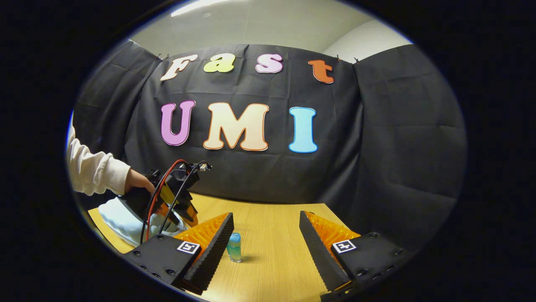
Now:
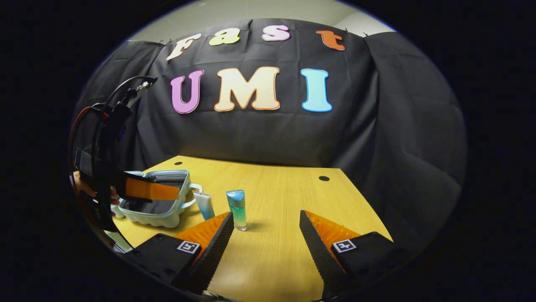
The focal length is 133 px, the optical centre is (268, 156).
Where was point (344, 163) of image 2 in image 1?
[328, 200]
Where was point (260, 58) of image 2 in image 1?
[251, 93]
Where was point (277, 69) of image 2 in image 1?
[267, 107]
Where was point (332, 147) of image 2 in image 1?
[317, 184]
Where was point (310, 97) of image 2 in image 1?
[296, 137]
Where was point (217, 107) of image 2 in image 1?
[206, 144]
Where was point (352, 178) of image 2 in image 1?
[336, 212]
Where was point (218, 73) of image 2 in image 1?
[209, 106]
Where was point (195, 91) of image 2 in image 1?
[185, 123]
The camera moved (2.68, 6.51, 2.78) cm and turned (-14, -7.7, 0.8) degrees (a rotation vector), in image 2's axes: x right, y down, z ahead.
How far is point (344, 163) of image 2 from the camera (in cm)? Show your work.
In image 1: (328, 200)
Lens distortion: too large to triangulate
Depth by eye ≈ 71.2 cm
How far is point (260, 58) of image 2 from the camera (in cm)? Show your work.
In image 1: (251, 93)
Lens distortion: too large to triangulate
Depth by eye ≈ 57.1 cm
